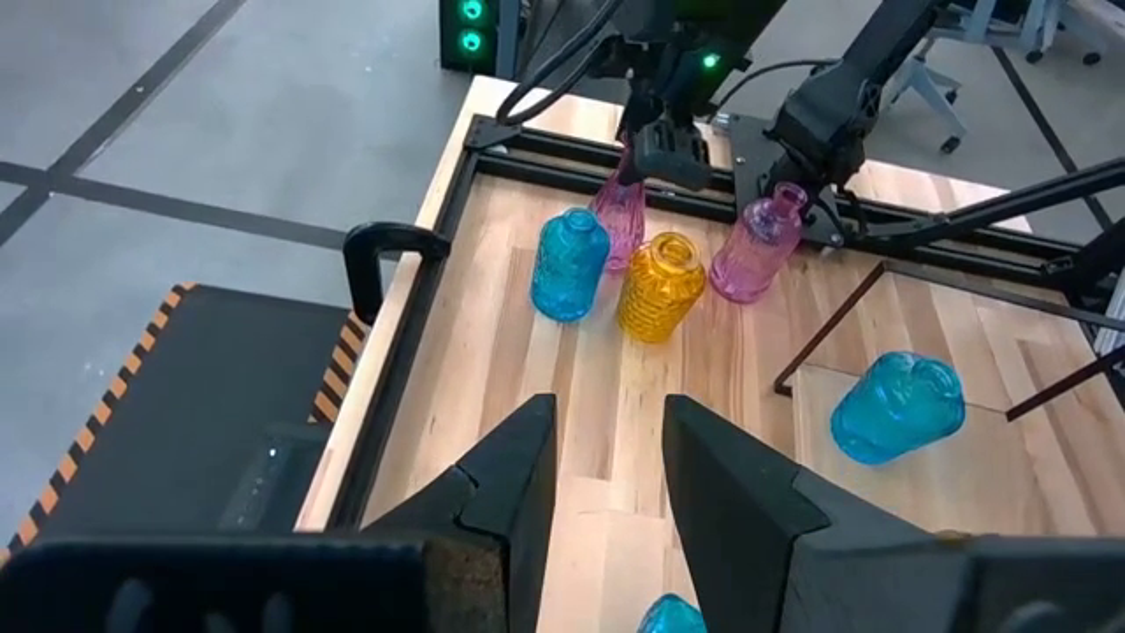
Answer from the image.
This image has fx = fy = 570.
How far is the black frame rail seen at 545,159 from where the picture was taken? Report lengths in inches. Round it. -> 27 inches.
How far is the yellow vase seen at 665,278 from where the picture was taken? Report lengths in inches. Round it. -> 19 inches.
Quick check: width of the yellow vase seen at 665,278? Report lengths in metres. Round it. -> 0.06 metres.
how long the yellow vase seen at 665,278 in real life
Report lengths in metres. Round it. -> 0.10 metres.
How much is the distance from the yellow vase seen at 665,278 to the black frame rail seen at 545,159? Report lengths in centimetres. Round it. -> 27 centimetres.
